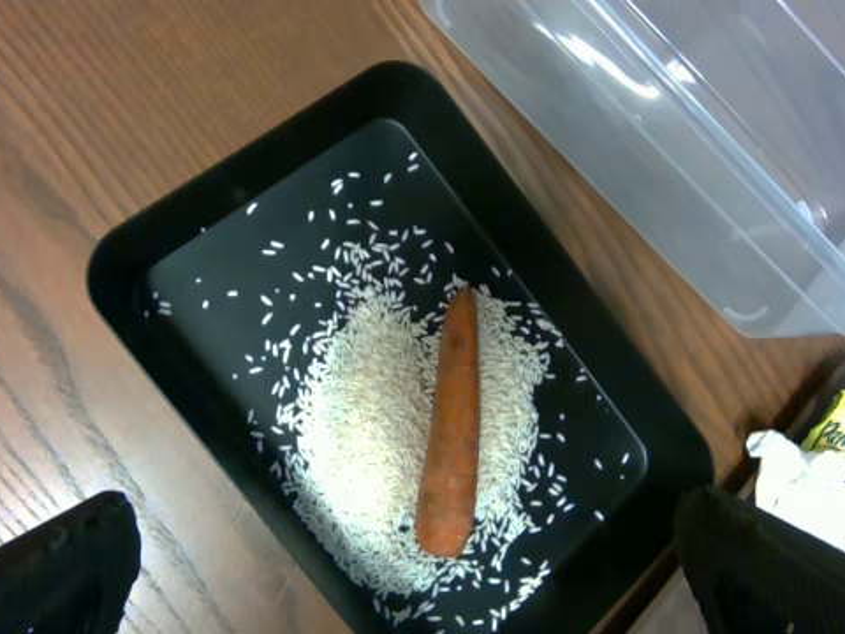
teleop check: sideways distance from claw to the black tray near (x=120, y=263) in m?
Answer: left: 0.125 meters
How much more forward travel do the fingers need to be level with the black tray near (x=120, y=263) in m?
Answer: about 0.166 meters
